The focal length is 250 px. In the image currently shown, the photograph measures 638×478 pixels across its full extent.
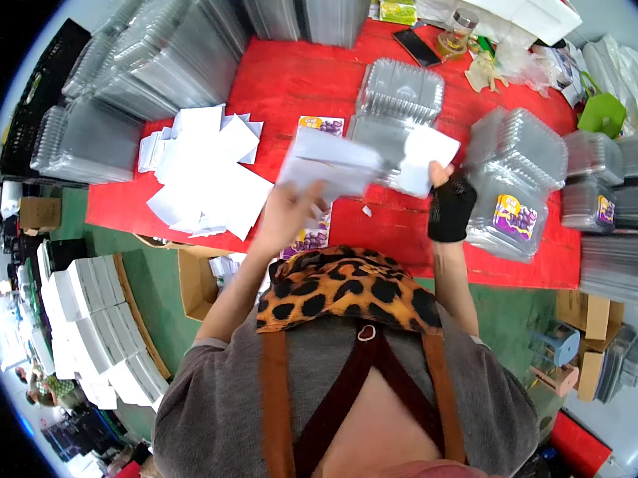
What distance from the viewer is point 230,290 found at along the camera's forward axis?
354mm

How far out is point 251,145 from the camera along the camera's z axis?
561 millimetres

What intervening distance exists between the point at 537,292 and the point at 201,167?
249.1 centimetres

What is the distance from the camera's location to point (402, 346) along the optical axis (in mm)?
200

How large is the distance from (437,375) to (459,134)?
0.608 m

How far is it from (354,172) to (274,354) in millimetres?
246

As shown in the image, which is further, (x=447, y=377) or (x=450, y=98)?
(x=450, y=98)

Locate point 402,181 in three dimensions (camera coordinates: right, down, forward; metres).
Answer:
(0.113, -0.080, 0.315)

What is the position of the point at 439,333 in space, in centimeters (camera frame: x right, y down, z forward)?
(12.1, 9.8, 21.5)

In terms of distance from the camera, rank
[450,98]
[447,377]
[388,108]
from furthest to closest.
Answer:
1. [450,98]
2. [388,108]
3. [447,377]

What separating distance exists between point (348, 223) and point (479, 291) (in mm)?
1670

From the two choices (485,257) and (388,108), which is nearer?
(388,108)

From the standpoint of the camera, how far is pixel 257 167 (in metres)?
0.587

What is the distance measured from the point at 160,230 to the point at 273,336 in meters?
0.605

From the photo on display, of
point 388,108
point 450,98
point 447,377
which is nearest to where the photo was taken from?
point 447,377

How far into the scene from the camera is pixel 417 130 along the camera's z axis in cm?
26.3

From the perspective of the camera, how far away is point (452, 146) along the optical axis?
26.2 cm

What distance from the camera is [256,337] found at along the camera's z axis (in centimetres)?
21.3

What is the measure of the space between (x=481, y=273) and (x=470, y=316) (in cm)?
28.0

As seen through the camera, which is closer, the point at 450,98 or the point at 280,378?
the point at 280,378

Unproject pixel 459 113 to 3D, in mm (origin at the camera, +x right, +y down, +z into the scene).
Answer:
(377, -353, 529)

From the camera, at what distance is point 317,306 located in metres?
0.242

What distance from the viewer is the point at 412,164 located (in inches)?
11.74
